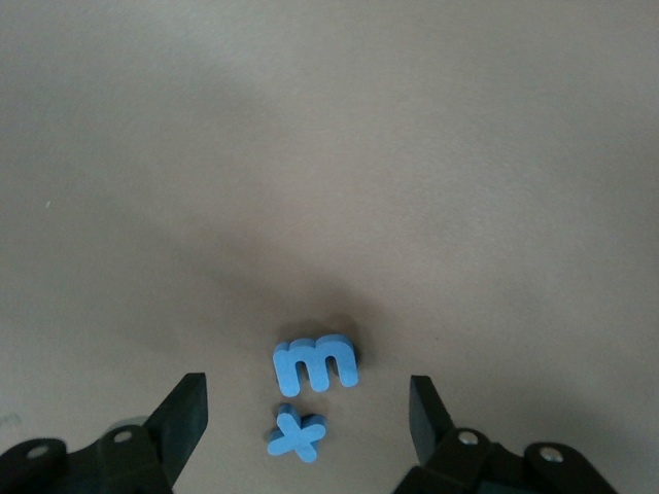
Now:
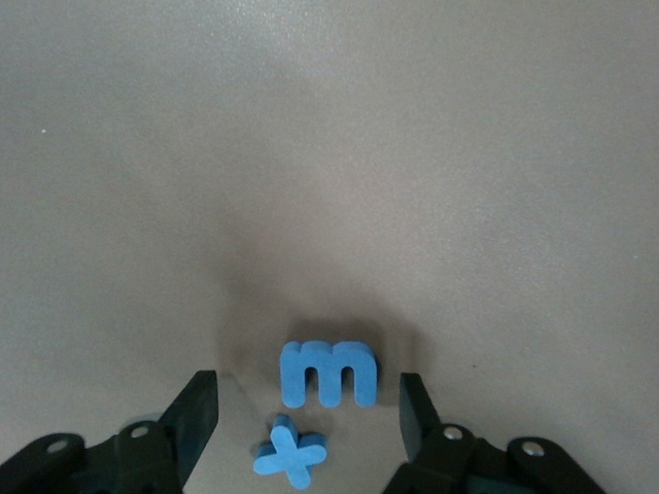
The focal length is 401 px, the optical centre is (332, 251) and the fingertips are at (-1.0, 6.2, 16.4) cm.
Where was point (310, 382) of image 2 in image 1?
[302, 373]
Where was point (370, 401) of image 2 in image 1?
[353, 381]
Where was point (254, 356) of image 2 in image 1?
[246, 351]
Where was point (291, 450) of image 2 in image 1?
[296, 431]
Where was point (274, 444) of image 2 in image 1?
[281, 428]
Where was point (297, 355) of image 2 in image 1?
[286, 353]
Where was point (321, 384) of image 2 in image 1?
[311, 374]
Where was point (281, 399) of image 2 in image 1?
[280, 391]
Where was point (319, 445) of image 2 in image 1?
[319, 423]
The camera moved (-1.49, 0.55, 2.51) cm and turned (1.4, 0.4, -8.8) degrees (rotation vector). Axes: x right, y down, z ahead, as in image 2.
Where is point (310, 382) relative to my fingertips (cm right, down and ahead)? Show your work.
In image 1: (302, 373)
Lens distortion: small
With the camera's turn undone = (302, 373) rotated by (-1.4, -0.4, 8.8) degrees = (280, 378)
Shift in x = 280 - 310 = -30 px
Pixels from centre = 280 - 332 = -52 px
Depth = (focal length * move right - pixels from centre * move ahead) / shift = (401 * (-1.49) - (-52) * 2.51) / (-30) = (-597.49 - (-130.52)) / (-30) = -466.97 / (-30) = 15.6 cm
Right of the camera = (x - centre x) * depth / focal length = (310 - 332) * 15.6 / 401 = -0.9 cm
Down from the camera = (y - centre y) * depth / focal length = (382 - 251) * 15.6 / 401 = 5.1 cm
From the fingertips = (right, down, depth) - fingertips = (-0.9, 5.1, 15.6) - (-1.0, 6.2, 16.4) = (0.1, -1.1, -0.8) cm
Would closing now pinch that exact spot? maybe
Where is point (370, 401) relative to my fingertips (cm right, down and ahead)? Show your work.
In image 1: (353, 381)
Lens distortion: small
With the camera's turn undone = (353, 381) rotated by (-1.4, -0.4, 8.8) degrees = (329, 393)
Shift in x = 329 - 370 = -41 px
Pixels from centre = 329 - 332 = -3 px
Depth = (focal length * move right - pixels from centre * move ahead) / shift = (401 * (-1.49) - (-3) * 2.51) / (-41) = (-597.49 - (-7.53)) / (-41) = -589.96 / (-41) = 14.4 cm
Right of the camera = (x - centre x) * depth / focal length = (370 - 332) * 14.4 / 401 = 1.4 cm
Down from the camera = (y - centre y) * depth / focal length = (401 - 251) * 14.4 / 401 = 5.4 cm
From the fingertips = (right, down, depth) - fingertips = (1.4, 5.4, 14.4) - (-1.0, 6.2, 16.4) = (2.4, -0.8, -2.0) cm
Would closing now pinch that exact spot? maybe
